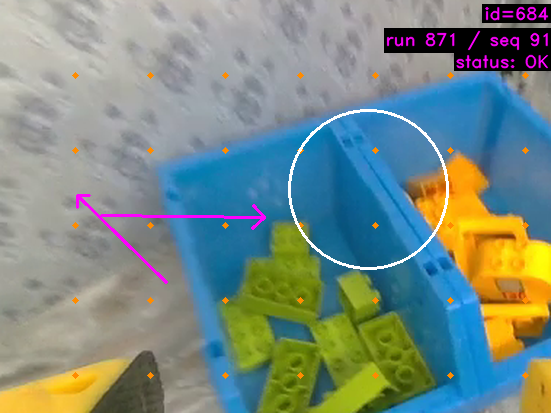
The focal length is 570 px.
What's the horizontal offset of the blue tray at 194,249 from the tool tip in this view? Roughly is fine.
left: 10 centimetres
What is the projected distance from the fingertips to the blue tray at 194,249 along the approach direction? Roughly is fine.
~26 centimetres
